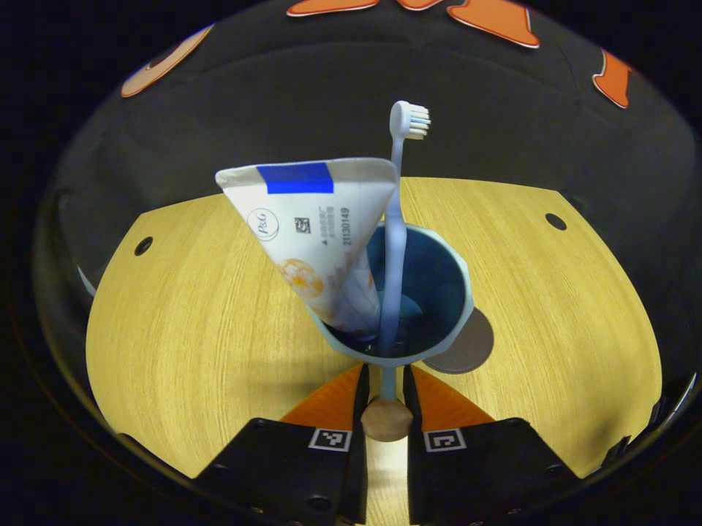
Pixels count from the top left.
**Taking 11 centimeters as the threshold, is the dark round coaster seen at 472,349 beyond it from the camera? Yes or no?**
yes

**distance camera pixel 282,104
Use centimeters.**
The camera is 28.6 centimeters from pixel 282,104.

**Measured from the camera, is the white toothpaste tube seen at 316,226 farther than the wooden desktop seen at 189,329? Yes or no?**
no

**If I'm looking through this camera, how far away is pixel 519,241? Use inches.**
Its depth is about 10.4 inches.

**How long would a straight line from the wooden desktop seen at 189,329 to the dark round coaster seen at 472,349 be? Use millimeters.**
Best guess: 299 millimeters.

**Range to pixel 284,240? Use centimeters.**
That's 6.5 centimeters.

